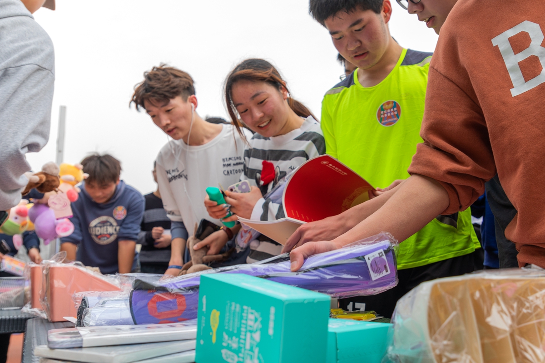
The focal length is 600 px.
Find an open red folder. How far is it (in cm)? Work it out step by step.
Position in the image: (314, 196)
Opposite edges: (256, 230), (354, 172)
Span in pixels = sqrt((354 - 256)^2 + (230 - 172)^2) = 114 px
Real span ≈ 20.9 cm
Distance from the camera = focal length * real span / span in pixels = 600 * 20.9 / 114 = 110.0 cm
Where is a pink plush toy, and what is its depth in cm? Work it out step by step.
Position in the image: (49, 223)
Opposite edges: (28, 210), (67, 235)
Span in pixels = sqrt((67 - 28)^2 + (235 - 210)^2) = 46 px
Real span ≈ 16.3 cm
Distance from the camera = focal length * real span / span in pixels = 600 * 16.3 / 46 = 212.6 cm
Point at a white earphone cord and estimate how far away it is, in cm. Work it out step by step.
Position in the image: (185, 164)
Opposite edges: (188, 231), (191, 103)
Span in pixels = sqrt((191 - 188)^2 + (231 - 103)^2) = 128 px
Real span ≈ 40.4 cm
Distance from the camera = focal length * real span / span in pixels = 600 * 40.4 / 128 = 189.4 cm
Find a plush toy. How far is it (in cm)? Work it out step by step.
Position in the image: (201, 256)
Opposite edges: (182, 267), (234, 247)
Span in pixels = sqrt((234 - 182)^2 + (267 - 247)^2) = 56 px
Real span ≈ 14.7 cm
Distance from the camera = focal length * real span / span in pixels = 600 * 14.7 / 56 = 157.5 cm
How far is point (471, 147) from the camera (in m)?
0.90
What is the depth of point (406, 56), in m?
1.44
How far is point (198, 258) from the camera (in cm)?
159.0
